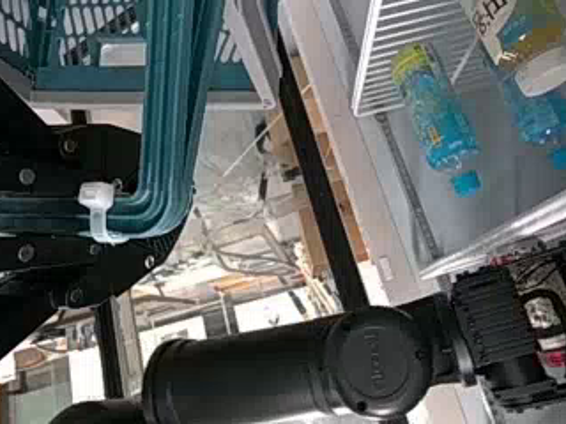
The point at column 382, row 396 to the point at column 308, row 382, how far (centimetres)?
approx. 5.3 centimetres
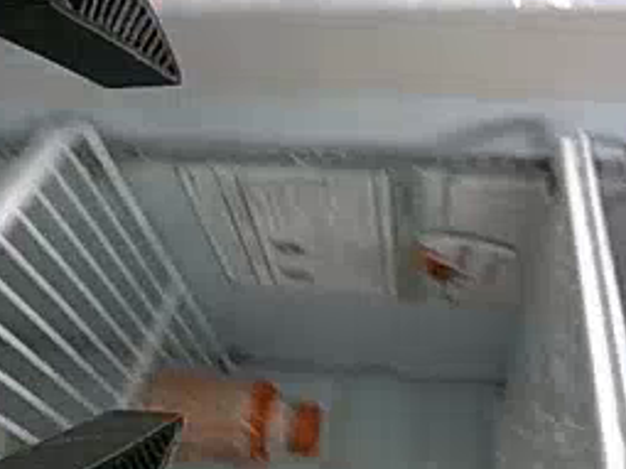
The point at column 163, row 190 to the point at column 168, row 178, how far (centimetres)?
approx. 1.5 centimetres
